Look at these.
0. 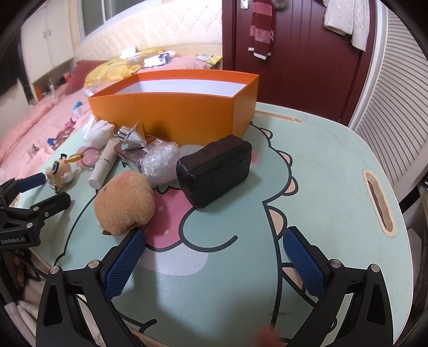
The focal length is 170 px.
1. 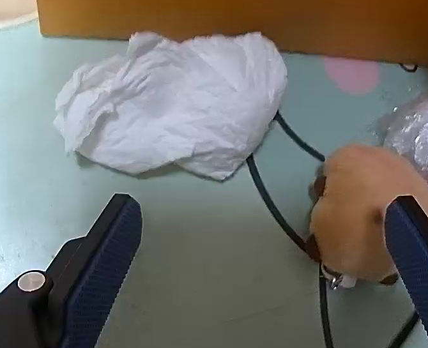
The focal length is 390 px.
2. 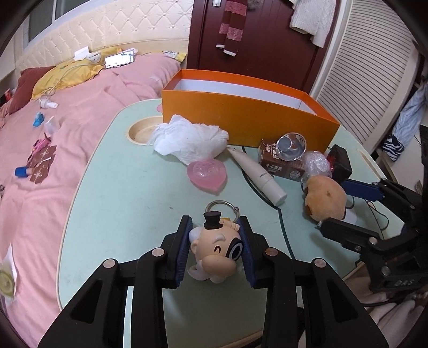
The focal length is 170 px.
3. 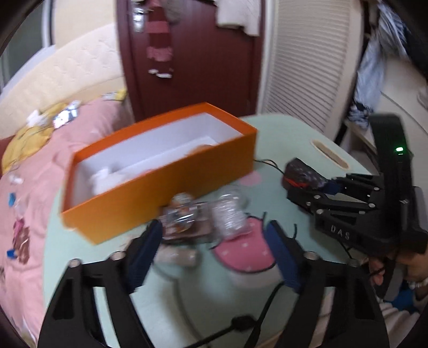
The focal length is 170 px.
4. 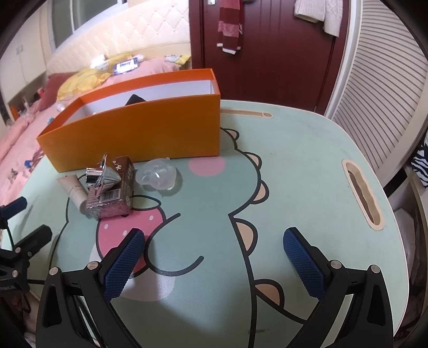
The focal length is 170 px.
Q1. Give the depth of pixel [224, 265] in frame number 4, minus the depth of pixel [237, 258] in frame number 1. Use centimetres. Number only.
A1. -4.2

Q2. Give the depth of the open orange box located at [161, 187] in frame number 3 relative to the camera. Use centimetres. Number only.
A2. 15.7

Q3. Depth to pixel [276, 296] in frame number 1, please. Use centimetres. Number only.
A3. 14.5

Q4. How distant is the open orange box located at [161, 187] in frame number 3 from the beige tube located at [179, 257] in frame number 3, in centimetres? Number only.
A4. 6.9

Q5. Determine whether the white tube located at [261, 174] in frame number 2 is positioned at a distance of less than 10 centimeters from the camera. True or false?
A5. false

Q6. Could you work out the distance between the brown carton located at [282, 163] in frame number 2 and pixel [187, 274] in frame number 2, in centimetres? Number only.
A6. 14.2

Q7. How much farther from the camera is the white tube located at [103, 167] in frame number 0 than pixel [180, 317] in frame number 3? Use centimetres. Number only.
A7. 3.9

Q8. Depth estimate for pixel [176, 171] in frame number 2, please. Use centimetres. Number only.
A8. 16.9

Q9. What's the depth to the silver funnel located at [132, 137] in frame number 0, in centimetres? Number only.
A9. 13.8

